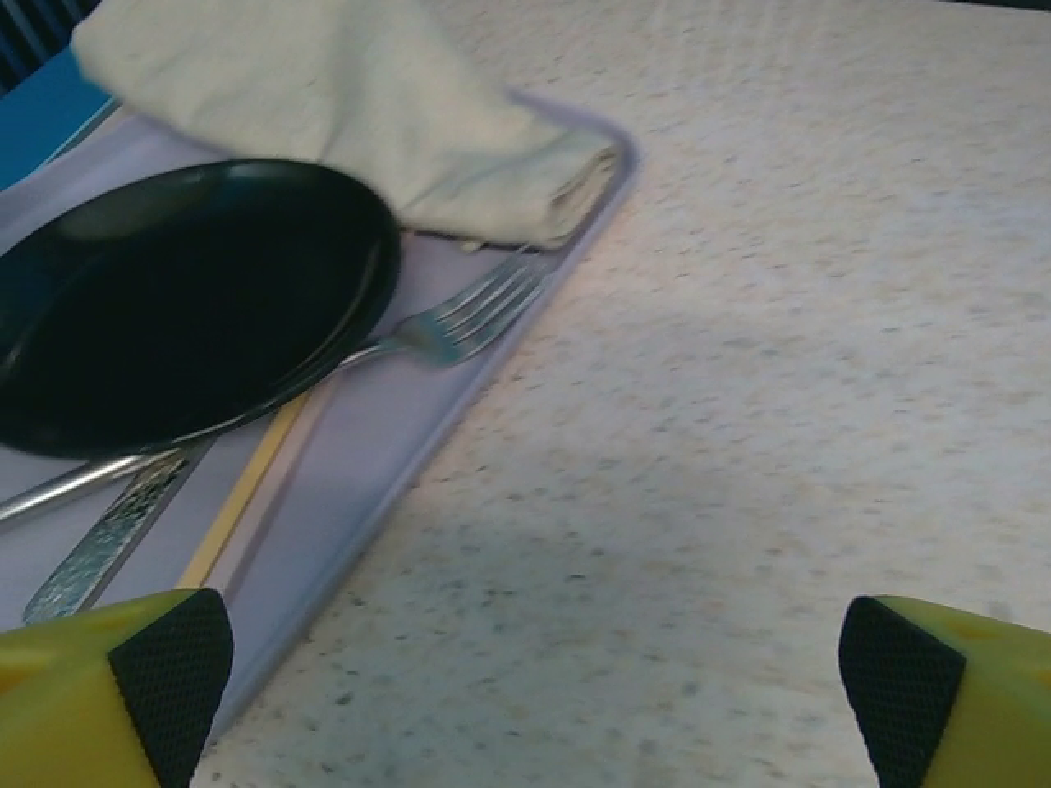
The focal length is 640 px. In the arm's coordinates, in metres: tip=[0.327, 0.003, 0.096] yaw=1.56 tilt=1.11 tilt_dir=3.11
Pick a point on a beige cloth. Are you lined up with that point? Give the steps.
Beige cloth: at (355, 86)
Spot straight below the gripper: (521, 730)
Gap right in the image ≈ -0.073 m
Gap up in the image ≈ 0.230 m
Image right, in the arm's axes = (cos(yaw), sin(yaw)) = (cos(1.56), sin(1.56)) = (0.011, 1.000)
Image up, in the arm's axes = (-sin(yaw), cos(yaw)) = (-1.000, 0.011)
Move = gap right * image right + gap up * image up = -0.073 * (0.011, 1.000) + 0.230 * (-1.000, 0.011) = (-0.231, -0.070) m
Target = tip + move = (0.327, 0.003) + (-0.231, -0.070) = (0.096, -0.067) m
Length of the move = sqrt((-0.231)^2 + (-0.070)^2) = 0.241 m
Lined up (within 0.02 m)? 0.241 >= 0.02, so no
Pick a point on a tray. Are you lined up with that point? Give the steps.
Tray: at (391, 411)
Spot straight below the gripper: (521, 730)
Gap right in the image ≈ -0.044 m
Gap up in the image ≈ 0.092 m
Image right, in the arm's axes = (cos(yaw), sin(yaw)) = (cos(1.56), sin(1.56)) = (0.011, 1.000)
Image up, in the arm's axes = (-sin(yaw), cos(yaw)) = (-1.000, 0.011)
Move = gap right * image right + gap up * image up = -0.044 * (0.011, 1.000) + 0.092 * (-1.000, 0.011) = (-0.092, -0.043) m
Target = tip + move = (0.327, 0.003) + (-0.092, -0.043) = (0.235, -0.040) m
Length of the move = sqrt((-0.092)^2 + (-0.043)^2) = 0.102 m
Lined up (within 0.02 m)? 0.102 >= 0.02, so no
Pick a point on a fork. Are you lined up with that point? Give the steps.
Fork: at (465, 324)
Spot straight below the gripper: (521, 730)
Gap right in the image ≈ -0.022 m
Gap up in the image ≈ 0.129 m
Image right, in the arm's axes = (cos(yaw), sin(yaw)) = (cos(1.56), sin(1.56)) = (0.011, 1.000)
Image up, in the arm's axes = (-sin(yaw), cos(yaw)) = (-1.000, 0.011)
Move = gap right * image right + gap up * image up = -0.022 * (0.011, 1.000) + 0.129 * (-1.000, 0.011) = (-0.129, -0.021) m
Target = tip + move = (0.327, 0.003) + (-0.129, -0.021) = (0.198, -0.018) m
Length of the move = sqrt((-0.129)^2 + (-0.021)^2) = 0.131 m
Lined up (within 0.02 m)? 0.131 >= 0.02, so no
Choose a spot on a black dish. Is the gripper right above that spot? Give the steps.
Black dish: at (181, 304)
Spot straight below the gripper: (521, 730)
Gap right in the image ≈ -0.117 m
Gap up in the image ≈ 0.123 m
Image right, in the arm's axes = (cos(yaw), sin(yaw)) = (cos(1.56), sin(1.56)) = (0.011, 1.000)
Image up, in the arm's axes = (-sin(yaw), cos(yaw)) = (-1.000, 0.011)
Move = gap right * image right + gap up * image up = -0.117 * (0.011, 1.000) + 0.123 * (-1.000, 0.011) = (-0.124, -0.116) m
Target = tip + move = (0.327, 0.003) + (-0.124, -0.116) = (0.203, -0.113) m
Length of the move = sqrt((-0.124)^2 + (-0.116)^2) = 0.170 m
Lined up (within 0.02 m)? 0.170 >= 0.02, so no
